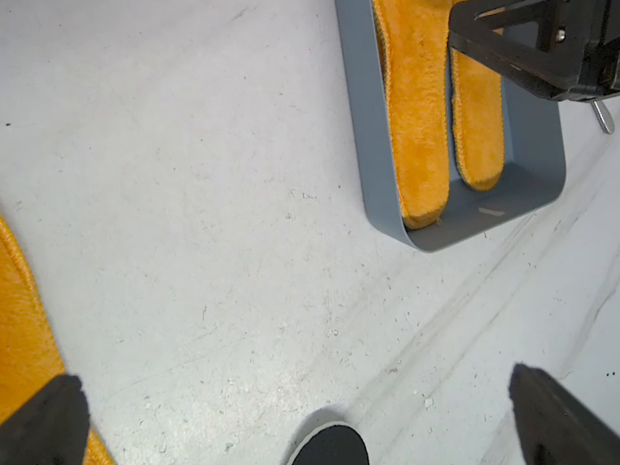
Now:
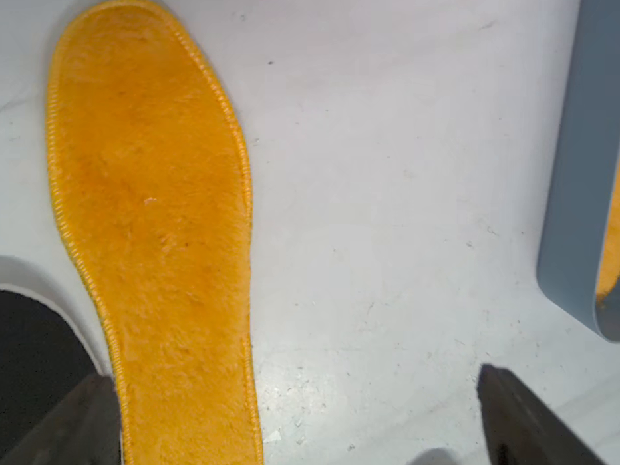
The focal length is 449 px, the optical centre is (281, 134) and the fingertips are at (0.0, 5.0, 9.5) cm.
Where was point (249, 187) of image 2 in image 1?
[19, 253]
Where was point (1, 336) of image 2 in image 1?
out of view
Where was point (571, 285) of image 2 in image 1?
[390, 218]
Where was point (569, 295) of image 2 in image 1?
[393, 227]
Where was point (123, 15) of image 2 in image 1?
out of view
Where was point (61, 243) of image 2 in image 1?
out of view
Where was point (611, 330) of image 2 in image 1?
[432, 242]
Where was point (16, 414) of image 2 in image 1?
out of view
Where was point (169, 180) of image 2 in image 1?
out of view
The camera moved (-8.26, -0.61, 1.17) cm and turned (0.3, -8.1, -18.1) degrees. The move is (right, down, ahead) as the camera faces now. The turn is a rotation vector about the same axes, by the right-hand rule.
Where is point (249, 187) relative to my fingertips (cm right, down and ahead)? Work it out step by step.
Match in image 1: (19, 253)
Lens distortion: small
Without the rotation = (19, 253) rotated by (-0.3, 8.1, 18.1) degrees = (75, 175)
Disparity in x = 75 - 249 = -174 px
Pixels from centre = 75 - 281 = -206 px
Depth = (focal length * move right - pixels from centre * move ahead) / disparity = (449 * (-8.26) - (-206) * 1.17) / (-174) = (-3708.74 - (-241.02)) / (-174) = -3467.72 / (-174) = 19.9 cm
Right of the camera: about -1.4 cm
Down from the camera: about 2.2 cm
From the fingertips = (right, down, depth) - fingertips = (-1.4, 2.2, 19.9) - (0.0, 5.0, 9.5) = (-1.4, -2.8, 10.4) cm
If I closed now, would that point be between the fingertips? no
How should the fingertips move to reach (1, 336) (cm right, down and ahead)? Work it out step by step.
Match in image 1: out of view, so can't triangulate
Estimated depth: about 16.9 cm
Right of the camera: about -10.6 cm
Down from the camera: about 7.2 cm
From the fingertips = (right, down, depth) - fingertips = (-10.6, 7.2, 16.9) - (0.0, 5.0, 9.5) = (-10.6, 2.2, 7.4) cm
If I closed now, would that point be between the fingertips? no
